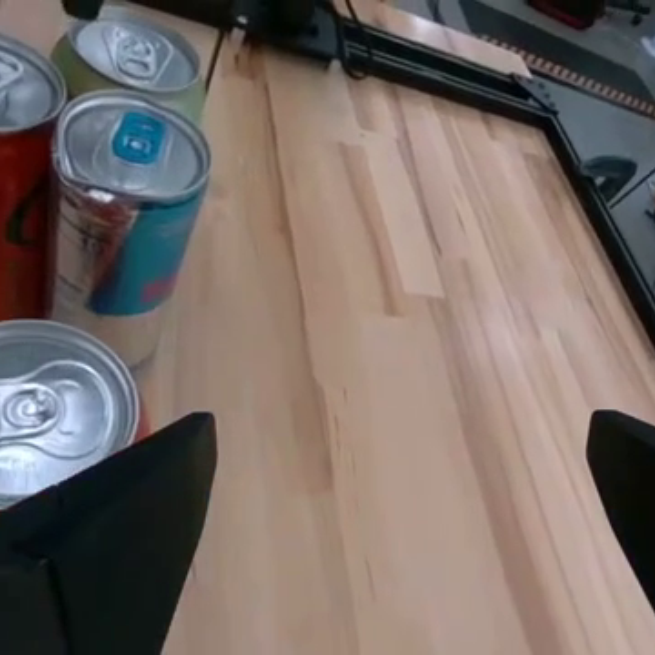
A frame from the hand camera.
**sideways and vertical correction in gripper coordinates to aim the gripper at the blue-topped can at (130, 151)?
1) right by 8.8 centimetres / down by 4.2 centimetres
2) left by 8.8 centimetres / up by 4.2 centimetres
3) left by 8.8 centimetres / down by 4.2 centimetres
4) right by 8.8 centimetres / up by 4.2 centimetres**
2) left by 8.8 centimetres / up by 4.2 centimetres

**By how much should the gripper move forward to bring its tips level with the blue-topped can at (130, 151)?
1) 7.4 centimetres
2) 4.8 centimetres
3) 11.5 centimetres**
3) 11.5 centimetres

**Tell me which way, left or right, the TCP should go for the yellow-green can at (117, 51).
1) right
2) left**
2) left

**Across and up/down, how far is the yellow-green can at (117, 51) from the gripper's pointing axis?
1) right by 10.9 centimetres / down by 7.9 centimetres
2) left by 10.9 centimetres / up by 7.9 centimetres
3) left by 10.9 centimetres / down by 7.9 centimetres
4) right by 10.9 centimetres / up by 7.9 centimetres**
2) left by 10.9 centimetres / up by 7.9 centimetres

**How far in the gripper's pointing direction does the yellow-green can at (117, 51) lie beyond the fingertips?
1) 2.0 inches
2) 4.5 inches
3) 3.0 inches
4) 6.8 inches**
4) 6.8 inches

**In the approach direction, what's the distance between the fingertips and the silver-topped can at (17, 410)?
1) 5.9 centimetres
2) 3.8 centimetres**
2) 3.8 centimetres

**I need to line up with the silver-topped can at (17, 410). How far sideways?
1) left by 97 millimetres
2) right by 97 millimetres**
1) left by 97 millimetres

